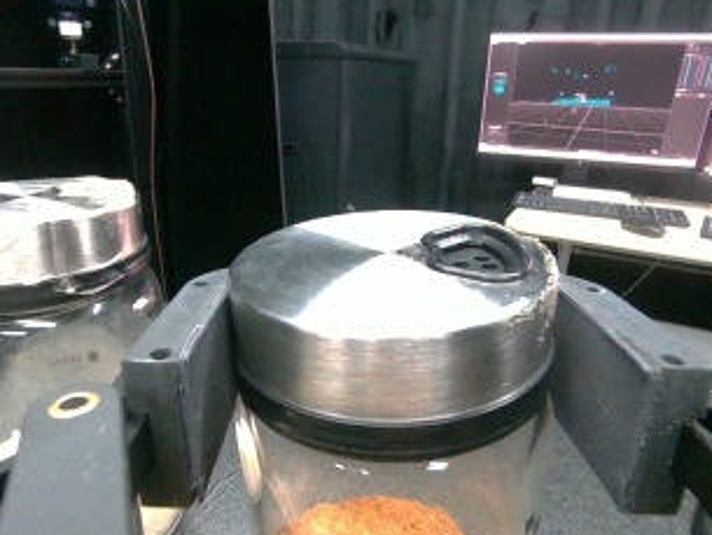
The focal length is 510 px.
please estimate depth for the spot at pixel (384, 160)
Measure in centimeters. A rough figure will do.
182 centimeters
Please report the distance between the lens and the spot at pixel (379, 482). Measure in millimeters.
79 millimeters
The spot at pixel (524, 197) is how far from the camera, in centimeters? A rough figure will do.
161 centimeters
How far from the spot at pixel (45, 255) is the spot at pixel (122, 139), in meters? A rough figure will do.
1.33 meters
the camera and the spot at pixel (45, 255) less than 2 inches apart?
no
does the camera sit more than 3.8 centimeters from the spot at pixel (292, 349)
yes
